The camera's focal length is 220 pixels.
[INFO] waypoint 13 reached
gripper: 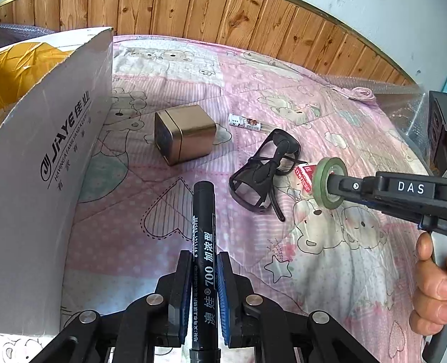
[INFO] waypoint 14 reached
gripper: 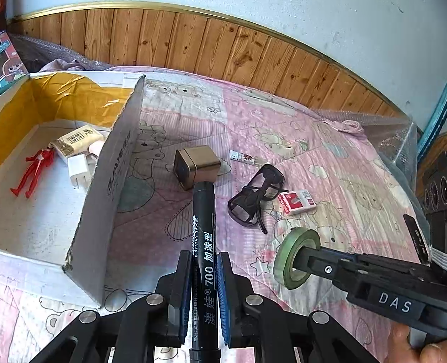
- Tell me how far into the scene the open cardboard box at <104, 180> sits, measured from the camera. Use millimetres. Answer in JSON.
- {"value_mm": 169}
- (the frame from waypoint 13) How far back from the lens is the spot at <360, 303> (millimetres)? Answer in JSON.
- {"value_mm": 183}
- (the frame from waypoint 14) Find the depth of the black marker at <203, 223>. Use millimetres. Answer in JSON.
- {"value_mm": 124}
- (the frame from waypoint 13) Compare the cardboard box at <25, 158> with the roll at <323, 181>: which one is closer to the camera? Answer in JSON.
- {"value": "cardboard box"}
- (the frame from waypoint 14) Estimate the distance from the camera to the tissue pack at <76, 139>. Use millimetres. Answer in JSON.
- {"value_mm": 286}
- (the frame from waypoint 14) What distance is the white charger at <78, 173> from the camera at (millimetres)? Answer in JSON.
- {"value_mm": 253}
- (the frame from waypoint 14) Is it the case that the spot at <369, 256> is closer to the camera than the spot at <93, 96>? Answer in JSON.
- {"value": true}
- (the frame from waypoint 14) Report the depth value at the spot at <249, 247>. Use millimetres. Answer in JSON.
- {"value_mm": 285}
